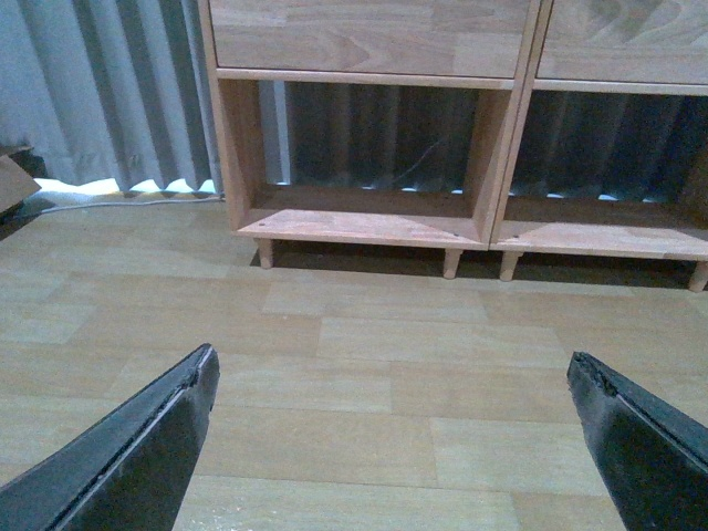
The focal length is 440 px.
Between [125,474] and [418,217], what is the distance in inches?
43.32

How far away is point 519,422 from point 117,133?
130.2 cm

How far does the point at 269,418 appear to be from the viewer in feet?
2.427

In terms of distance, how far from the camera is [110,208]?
4.476ft

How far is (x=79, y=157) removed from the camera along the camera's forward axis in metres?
1.327

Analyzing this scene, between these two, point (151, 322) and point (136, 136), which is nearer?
point (151, 322)

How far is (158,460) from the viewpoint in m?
0.076

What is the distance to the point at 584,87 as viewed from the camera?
81.9 centimetres

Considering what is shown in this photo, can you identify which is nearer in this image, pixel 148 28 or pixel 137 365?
pixel 137 365

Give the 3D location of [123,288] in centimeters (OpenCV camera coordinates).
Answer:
(-53.9, 3.8, 102.8)

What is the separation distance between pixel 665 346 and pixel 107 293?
1223 millimetres

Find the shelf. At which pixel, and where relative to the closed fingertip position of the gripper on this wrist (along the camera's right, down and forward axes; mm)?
(365, 227), offset (20, -130, 981)

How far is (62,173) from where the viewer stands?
1.349 m

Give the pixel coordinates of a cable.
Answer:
(112,204)

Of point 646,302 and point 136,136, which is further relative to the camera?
point 136,136

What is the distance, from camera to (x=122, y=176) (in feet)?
4.416

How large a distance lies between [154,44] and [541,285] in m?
1.173

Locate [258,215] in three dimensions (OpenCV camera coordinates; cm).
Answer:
(-24.2, -14.4, 112.2)

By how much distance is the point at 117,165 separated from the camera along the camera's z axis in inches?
52.06
